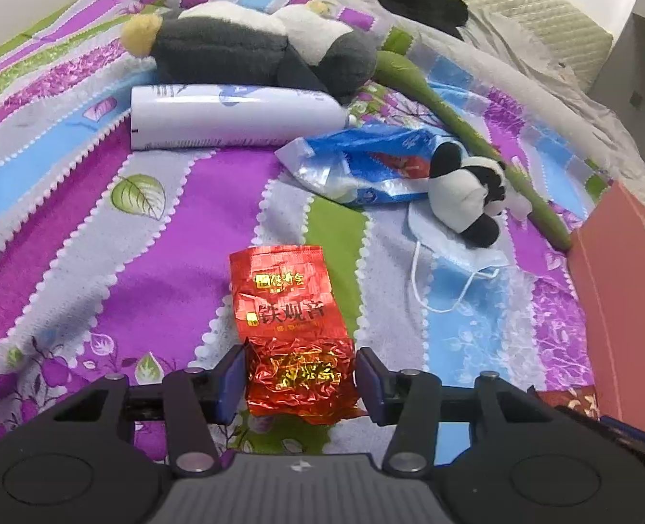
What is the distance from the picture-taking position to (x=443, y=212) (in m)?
0.31

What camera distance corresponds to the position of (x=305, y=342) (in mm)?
159

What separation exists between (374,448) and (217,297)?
0.12 metres

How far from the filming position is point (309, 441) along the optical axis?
0.17m

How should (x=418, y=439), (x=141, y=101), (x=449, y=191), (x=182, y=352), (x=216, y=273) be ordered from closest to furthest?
(x=418, y=439) < (x=182, y=352) < (x=216, y=273) < (x=141, y=101) < (x=449, y=191)

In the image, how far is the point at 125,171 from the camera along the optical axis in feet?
0.83

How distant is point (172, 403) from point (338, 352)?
0.290 ft

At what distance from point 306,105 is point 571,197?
1.559 ft

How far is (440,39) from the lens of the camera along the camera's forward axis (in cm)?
62.5

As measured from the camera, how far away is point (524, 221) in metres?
0.40

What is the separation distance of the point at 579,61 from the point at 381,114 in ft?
6.10

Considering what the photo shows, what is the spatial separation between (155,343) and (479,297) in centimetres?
23.3

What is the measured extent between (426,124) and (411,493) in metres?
0.51

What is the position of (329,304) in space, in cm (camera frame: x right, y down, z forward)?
(0.3, 2.1, 18.1)

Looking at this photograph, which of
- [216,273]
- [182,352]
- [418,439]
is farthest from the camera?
[216,273]

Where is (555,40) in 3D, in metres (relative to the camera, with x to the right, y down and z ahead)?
(1.256, -1.177, 1.342)

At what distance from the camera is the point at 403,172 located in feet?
1.10

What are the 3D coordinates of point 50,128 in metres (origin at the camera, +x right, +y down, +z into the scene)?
(-0.271, -0.138, 0.268)

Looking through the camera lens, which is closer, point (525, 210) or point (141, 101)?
point (141, 101)

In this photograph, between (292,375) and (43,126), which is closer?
(292,375)

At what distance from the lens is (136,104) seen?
9.79 inches

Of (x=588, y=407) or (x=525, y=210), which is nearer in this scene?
(x=588, y=407)

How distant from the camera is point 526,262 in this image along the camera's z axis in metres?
0.35
